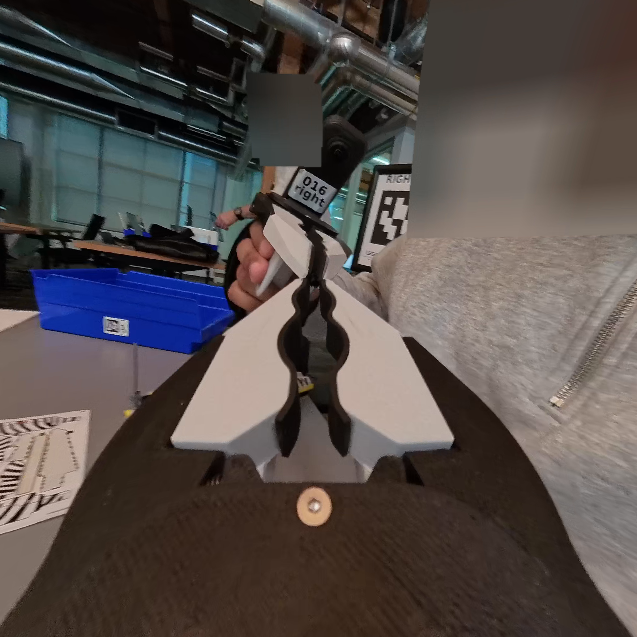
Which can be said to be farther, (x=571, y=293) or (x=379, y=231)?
(x=379, y=231)

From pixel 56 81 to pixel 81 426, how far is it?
6179 millimetres

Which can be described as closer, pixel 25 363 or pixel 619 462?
pixel 619 462

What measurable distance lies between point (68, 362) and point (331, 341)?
47.4cm

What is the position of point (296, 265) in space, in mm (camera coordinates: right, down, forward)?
(-12, -29, 159)

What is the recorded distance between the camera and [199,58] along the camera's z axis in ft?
11.574

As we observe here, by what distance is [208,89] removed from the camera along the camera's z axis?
3.846 metres

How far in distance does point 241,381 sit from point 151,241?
5.924 feet

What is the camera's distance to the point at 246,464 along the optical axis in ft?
0.198

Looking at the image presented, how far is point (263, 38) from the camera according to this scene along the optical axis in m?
2.580

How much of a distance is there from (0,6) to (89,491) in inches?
217.88

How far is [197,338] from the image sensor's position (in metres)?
0.510

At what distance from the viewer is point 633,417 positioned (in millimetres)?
163

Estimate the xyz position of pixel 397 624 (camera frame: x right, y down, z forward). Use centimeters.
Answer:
(1.0, 4.0, 4.0)

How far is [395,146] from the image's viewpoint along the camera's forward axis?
10.224 ft

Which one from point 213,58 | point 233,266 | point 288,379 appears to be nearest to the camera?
point 288,379

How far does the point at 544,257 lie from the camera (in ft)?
0.732

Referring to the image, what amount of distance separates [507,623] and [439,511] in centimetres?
1.4

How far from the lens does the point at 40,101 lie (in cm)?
442.9

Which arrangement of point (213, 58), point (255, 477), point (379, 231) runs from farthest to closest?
point (213, 58), point (379, 231), point (255, 477)

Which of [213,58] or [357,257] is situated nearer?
[357,257]

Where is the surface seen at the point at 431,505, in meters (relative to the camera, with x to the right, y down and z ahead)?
(0.020, 0.032, 0.052)

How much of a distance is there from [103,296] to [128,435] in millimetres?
536
